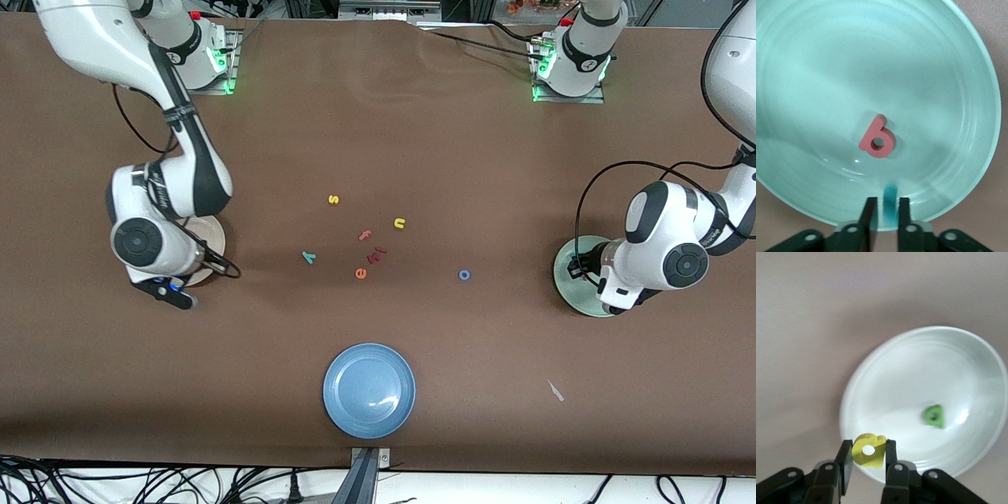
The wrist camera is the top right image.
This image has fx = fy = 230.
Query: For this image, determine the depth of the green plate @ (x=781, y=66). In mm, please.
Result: It's roughly 178 millimetres from the lens.
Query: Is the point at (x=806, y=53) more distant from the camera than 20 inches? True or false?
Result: false
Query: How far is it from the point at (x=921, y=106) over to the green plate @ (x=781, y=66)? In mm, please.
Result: Approximately 108 millimetres.
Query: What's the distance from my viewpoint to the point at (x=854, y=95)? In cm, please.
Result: About 17.8 centimetres.
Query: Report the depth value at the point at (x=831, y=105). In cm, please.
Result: 18.6 centimetres from the camera.
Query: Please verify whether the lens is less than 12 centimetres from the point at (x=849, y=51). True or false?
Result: false
